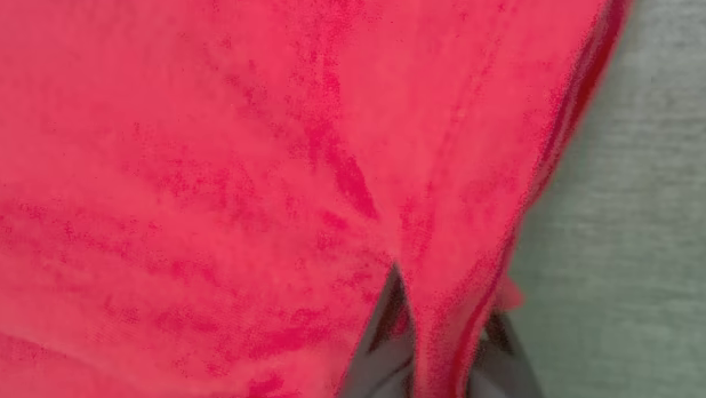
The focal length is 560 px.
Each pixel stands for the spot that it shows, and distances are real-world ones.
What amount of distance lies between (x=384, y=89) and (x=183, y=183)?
0.05 meters

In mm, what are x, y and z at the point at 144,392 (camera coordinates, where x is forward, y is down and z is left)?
(141, 48, 51)

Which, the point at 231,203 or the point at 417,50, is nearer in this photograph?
the point at 417,50

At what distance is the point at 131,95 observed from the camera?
0.13 meters

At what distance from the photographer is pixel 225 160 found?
0.13 metres

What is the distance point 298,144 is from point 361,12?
0.03m

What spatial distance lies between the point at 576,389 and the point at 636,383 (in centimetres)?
1.1

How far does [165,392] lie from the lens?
138 mm

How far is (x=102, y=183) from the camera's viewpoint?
141mm

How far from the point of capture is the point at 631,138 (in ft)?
0.32

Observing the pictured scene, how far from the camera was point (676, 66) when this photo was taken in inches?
3.71

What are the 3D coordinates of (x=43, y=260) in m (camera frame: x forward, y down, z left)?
(0.150, 0.016, 0.077)

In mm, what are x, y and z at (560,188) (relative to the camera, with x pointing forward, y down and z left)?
(102, -2, -39)

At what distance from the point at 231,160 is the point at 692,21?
9.5 cm

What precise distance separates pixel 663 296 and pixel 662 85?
39 mm

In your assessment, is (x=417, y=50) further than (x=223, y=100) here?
No

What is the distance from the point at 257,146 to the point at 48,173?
0.192 ft

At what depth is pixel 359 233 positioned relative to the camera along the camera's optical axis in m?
0.11

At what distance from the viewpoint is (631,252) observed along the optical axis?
0.10 meters

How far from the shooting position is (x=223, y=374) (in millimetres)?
130
